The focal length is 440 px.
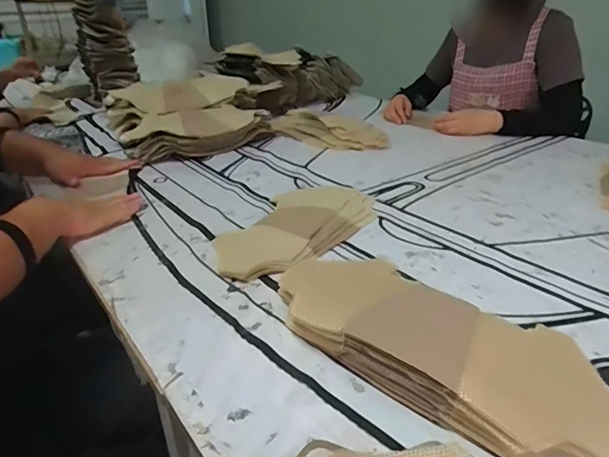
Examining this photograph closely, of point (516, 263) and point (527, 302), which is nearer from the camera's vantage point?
point (527, 302)

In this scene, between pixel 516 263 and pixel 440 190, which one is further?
pixel 440 190

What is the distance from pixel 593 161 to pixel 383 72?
5.067 feet

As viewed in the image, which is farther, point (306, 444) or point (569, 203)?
point (569, 203)

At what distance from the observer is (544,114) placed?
115.5 centimetres

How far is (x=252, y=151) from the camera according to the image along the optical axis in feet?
3.59

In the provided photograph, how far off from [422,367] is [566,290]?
30.8 centimetres

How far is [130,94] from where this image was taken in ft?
3.78

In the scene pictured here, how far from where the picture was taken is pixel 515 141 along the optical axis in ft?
3.66

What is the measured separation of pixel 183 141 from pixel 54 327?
0.48 metres

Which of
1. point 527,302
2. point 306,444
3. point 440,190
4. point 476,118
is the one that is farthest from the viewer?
point 476,118

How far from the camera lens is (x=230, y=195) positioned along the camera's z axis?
873mm

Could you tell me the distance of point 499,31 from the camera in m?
1.41

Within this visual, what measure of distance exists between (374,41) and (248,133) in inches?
58.16

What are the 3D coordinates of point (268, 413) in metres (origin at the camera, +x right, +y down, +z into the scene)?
(-0.034, 0.169, 0.402)

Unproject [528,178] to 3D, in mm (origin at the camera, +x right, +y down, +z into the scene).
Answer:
(454, -101, 907)

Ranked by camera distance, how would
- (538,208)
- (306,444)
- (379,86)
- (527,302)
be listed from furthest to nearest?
1. (379,86)
2. (538,208)
3. (527,302)
4. (306,444)

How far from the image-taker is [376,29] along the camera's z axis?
2.23 metres

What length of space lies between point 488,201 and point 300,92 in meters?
0.88

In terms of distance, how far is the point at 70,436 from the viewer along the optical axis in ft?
2.70

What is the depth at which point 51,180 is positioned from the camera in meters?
0.98

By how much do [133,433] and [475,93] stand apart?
1245mm

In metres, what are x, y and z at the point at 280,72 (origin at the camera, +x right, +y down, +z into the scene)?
(-0.076, -0.489, 1.381)
